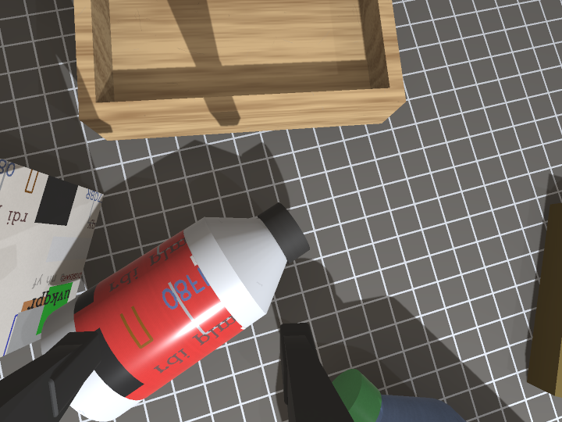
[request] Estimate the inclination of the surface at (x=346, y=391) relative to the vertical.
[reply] 0 deg
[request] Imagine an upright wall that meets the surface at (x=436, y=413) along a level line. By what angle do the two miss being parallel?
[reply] 14 deg
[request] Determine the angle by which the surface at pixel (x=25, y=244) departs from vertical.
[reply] 0 deg
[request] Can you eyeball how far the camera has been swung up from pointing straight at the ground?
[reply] 8 deg
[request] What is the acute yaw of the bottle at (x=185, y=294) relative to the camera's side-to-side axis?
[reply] 33 deg
